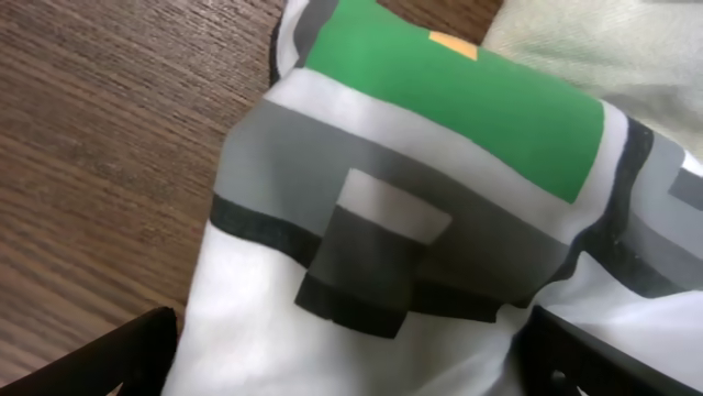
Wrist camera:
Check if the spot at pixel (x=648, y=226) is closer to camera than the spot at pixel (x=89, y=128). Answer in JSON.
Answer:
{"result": true}
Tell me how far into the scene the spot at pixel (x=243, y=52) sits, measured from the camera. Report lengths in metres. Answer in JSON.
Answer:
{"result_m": 0.087}
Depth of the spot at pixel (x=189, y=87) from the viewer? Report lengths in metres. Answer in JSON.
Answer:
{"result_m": 0.088}
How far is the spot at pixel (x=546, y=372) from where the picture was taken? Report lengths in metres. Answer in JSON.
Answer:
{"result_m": 0.084}
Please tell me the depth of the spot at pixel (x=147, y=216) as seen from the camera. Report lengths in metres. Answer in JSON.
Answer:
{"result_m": 0.095}
